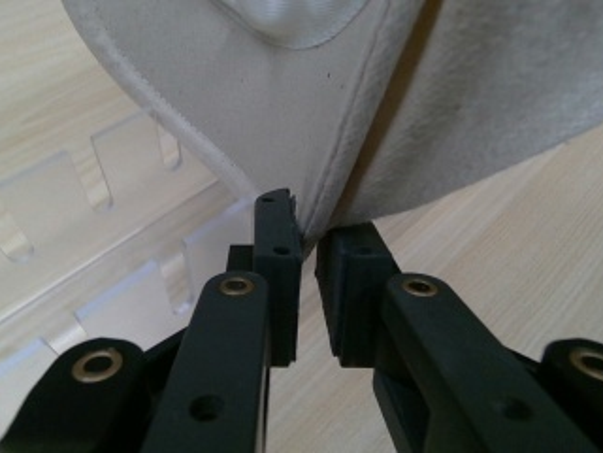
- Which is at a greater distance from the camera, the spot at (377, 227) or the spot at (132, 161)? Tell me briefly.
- the spot at (377, 227)
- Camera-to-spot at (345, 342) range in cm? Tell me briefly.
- 8.8 centimetres or so.
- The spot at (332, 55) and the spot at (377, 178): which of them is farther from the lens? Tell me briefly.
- Farther: the spot at (332, 55)
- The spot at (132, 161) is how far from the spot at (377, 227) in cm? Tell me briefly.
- Just about 12.9 centimetres.
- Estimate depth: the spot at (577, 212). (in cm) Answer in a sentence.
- I'd say 24.1 centimetres.
